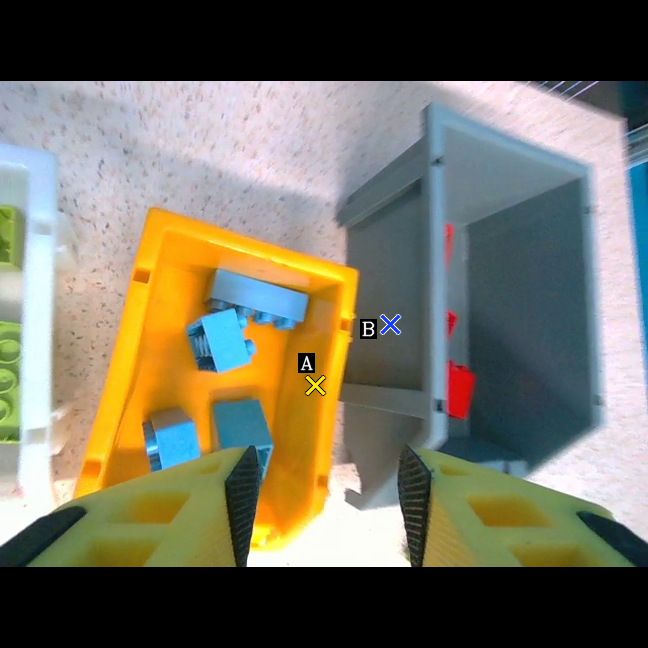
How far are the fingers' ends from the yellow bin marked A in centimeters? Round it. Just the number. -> 14
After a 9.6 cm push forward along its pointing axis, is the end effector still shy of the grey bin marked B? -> yes
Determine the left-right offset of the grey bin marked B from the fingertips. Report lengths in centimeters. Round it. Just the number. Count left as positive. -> -4
